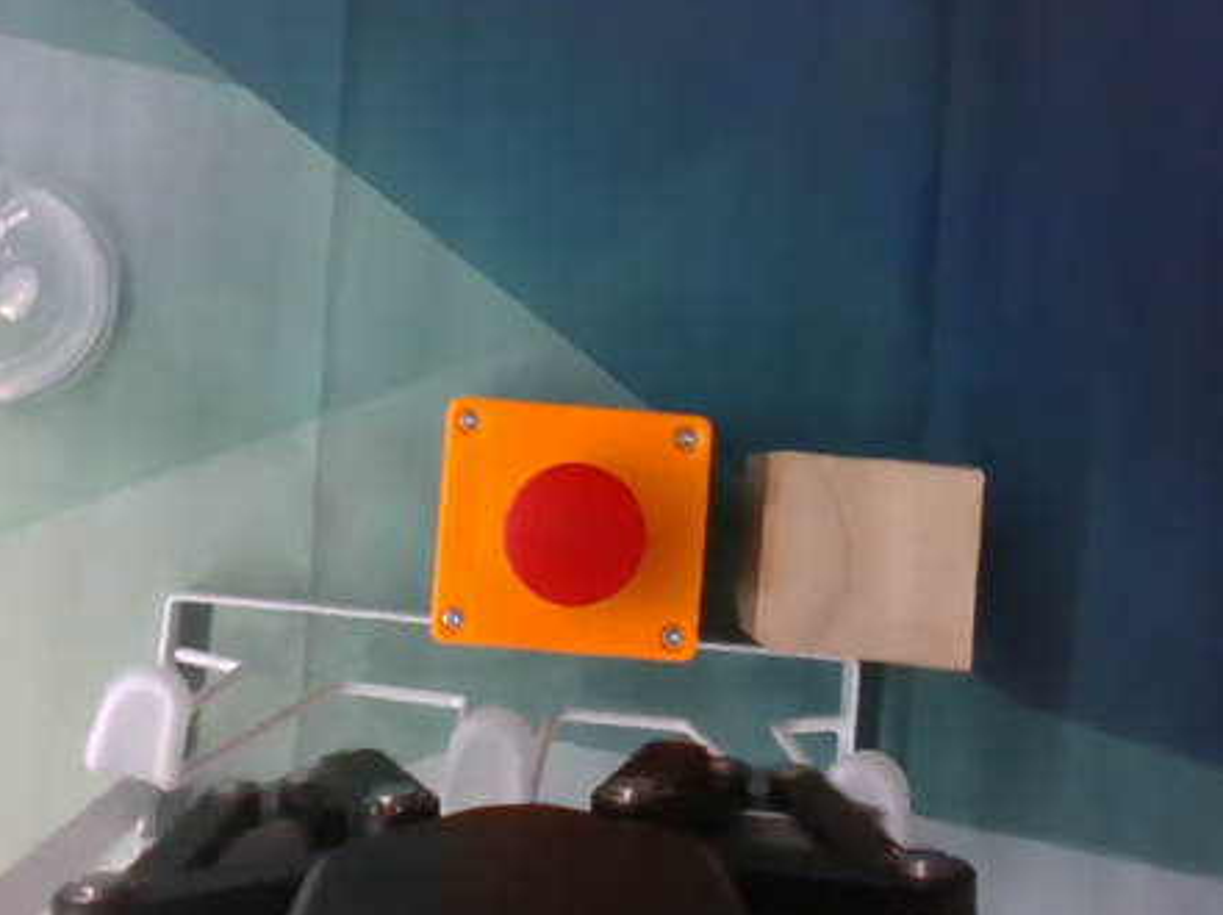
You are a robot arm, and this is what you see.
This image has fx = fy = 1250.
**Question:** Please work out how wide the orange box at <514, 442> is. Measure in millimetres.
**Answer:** Roughly 76 mm.

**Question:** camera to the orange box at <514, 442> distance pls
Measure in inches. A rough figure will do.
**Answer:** Roughly 14 in.

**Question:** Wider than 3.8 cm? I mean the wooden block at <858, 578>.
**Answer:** Yes.

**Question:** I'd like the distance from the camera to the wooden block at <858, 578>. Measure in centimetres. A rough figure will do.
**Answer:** Roughly 37 cm.

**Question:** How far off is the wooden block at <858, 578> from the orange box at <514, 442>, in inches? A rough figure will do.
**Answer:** Roughly 4 in.

